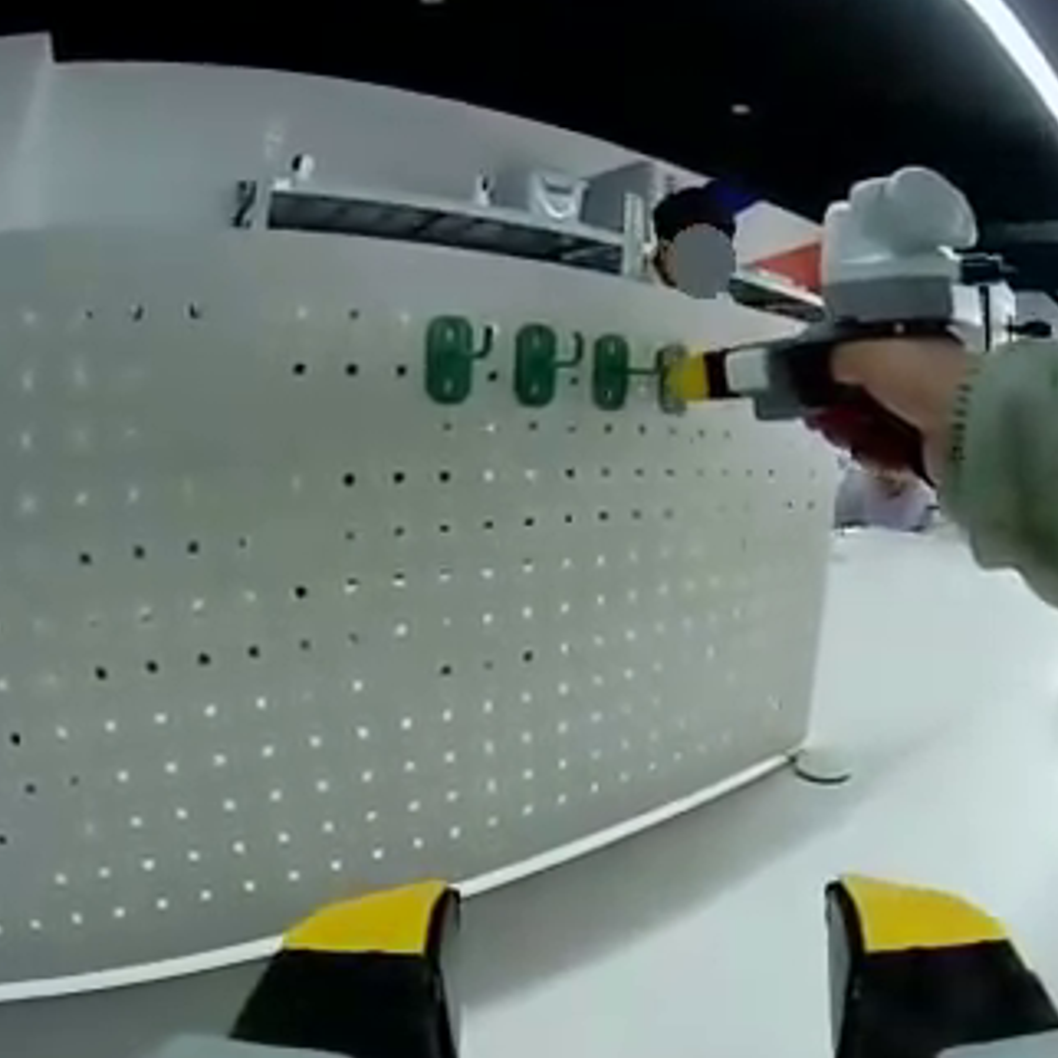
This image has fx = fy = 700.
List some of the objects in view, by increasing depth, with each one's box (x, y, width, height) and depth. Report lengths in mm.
- green pegboard hook: [424, 315, 72, 89]; 325 mm
- green pegboard hook: [513, 325, 75, 82]; 359 mm
- green pegboard hook: [591, 335, 43, 76]; 391 mm

